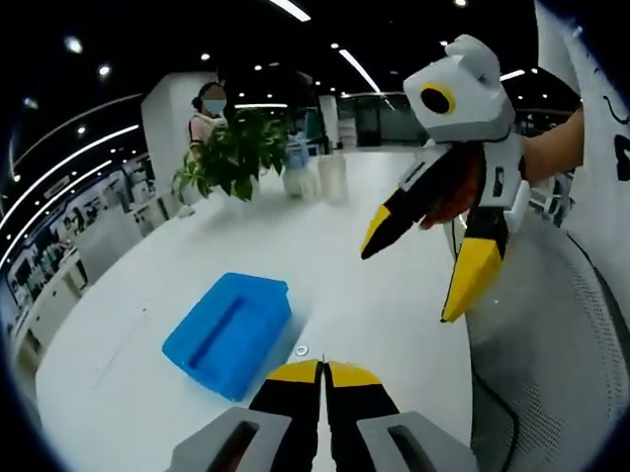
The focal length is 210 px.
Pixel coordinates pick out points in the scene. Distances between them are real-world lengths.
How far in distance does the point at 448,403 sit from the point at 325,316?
0.203 meters

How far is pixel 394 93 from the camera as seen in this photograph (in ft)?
14.506

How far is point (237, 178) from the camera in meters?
0.595

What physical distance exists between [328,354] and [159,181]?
141.55 inches

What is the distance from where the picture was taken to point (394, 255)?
0.382 meters

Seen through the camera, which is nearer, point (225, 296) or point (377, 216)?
point (377, 216)

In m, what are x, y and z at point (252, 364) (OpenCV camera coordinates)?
(-0.076, 0.149, 0.210)

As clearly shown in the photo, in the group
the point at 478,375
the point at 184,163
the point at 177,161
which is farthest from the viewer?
the point at 177,161

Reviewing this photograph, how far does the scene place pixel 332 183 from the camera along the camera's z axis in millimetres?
614

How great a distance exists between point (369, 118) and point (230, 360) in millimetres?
5929

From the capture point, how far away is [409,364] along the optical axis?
0.196 m

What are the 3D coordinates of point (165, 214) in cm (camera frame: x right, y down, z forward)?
(-231.5, -38.1, 271.2)

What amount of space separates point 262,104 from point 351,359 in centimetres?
569.2

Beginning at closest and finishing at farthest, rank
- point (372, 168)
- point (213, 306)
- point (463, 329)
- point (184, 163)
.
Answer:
1. point (463, 329)
2. point (213, 306)
3. point (184, 163)
4. point (372, 168)

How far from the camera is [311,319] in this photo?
28.6 cm

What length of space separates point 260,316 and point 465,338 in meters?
0.295

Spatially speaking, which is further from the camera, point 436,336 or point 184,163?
point 184,163

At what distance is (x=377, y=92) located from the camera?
14.764 feet

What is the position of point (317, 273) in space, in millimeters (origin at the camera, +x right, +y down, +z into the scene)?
(4, 66, 375)

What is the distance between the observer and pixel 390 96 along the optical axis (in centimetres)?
447.5

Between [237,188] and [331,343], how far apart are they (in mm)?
520

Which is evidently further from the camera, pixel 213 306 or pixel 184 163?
pixel 184 163

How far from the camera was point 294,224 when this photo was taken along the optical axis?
1.858 ft
